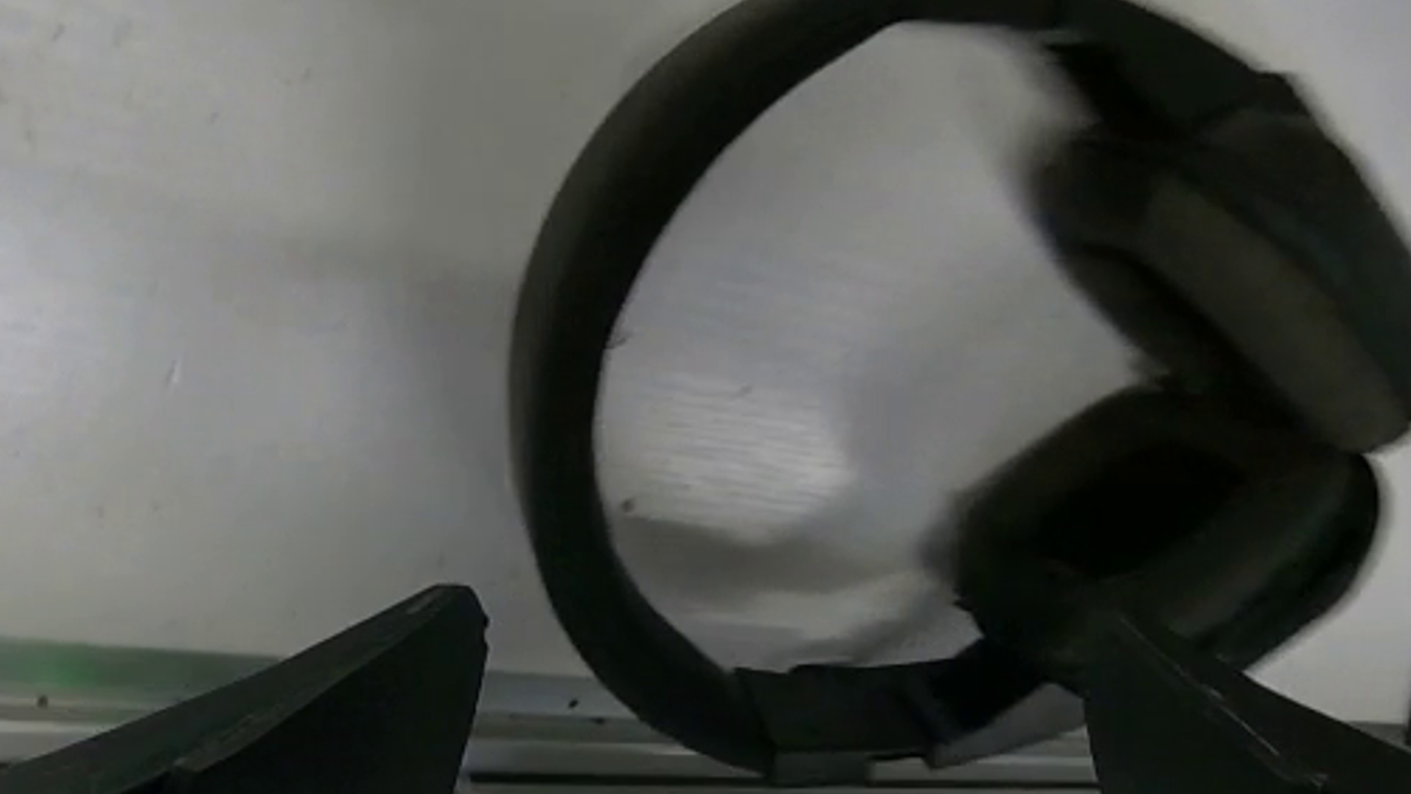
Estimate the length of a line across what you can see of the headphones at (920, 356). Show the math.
True span ≈ 16.1 cm
Endpoints: (522, 499), (1370, 195)
Apparent span = √((1370 - 522)² + (499 - 195)²) = 901 px
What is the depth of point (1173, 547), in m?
0.230
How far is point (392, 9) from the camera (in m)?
0.180
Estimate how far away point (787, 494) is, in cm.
25.5
